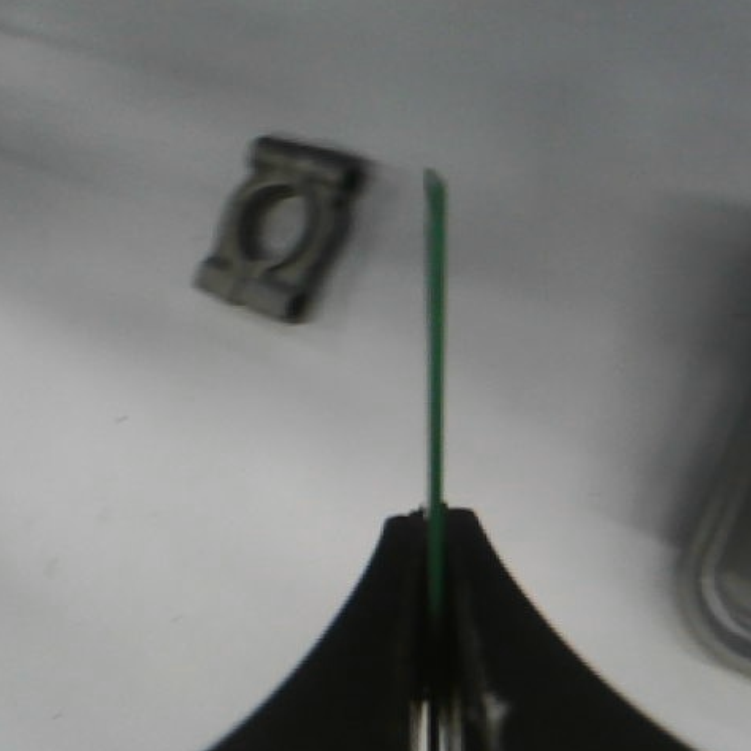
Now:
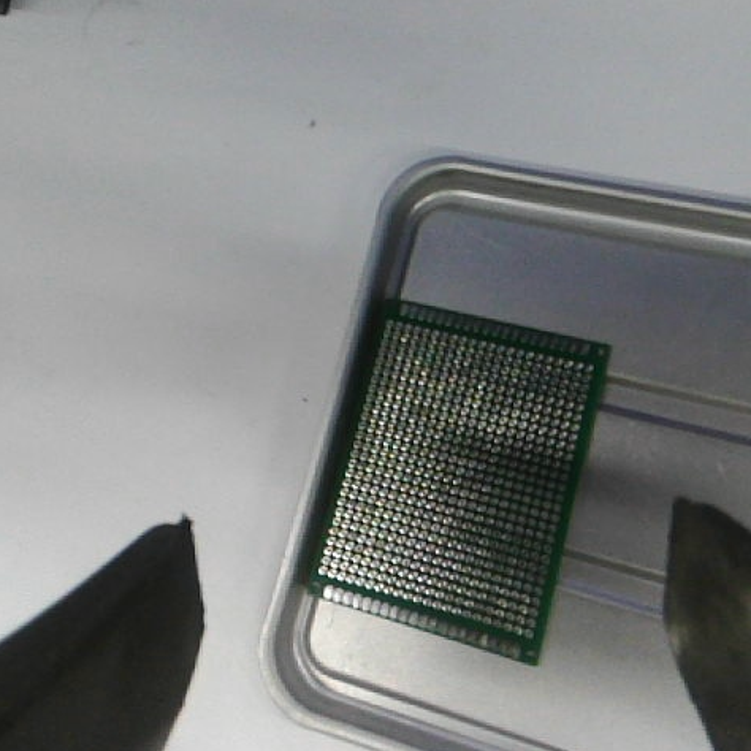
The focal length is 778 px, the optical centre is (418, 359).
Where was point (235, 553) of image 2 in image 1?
[645, 475]
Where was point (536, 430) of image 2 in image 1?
out of view
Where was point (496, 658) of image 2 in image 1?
out of view
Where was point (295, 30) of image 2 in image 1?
out of view
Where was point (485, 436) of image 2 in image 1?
out of view
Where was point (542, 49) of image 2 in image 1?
out of view
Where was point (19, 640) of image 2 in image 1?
on the gripper
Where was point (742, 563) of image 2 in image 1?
on the gripper
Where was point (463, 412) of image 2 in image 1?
out of view
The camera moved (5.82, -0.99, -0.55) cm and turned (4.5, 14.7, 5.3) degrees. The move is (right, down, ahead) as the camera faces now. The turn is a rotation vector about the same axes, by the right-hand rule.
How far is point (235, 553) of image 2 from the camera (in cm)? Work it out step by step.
Same point in image 1: (645, 475)
Lens distortion: small
With the camera's turn undone = (645, 475) rotated by (-4.5, -14.7, -5.3) degrees = (453, 520)
Disparity in x = 453 − 235 = 218 px
Pixels from centre = 453 − 418 = 35 px
Depth = (focal length × move right − pixels from centre × move ahead) ÷ disparity = (778 × 5.82 − 35 × (-0.55)) ÷ 218 = (4527.96 − (-19.25)) ÷ 218 = 4547.21 ÷ 218 = 20.9 cm
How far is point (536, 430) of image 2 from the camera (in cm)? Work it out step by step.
Same point in image 1: out of view, so can't triangulate
Depth ≈ 19.9 cm
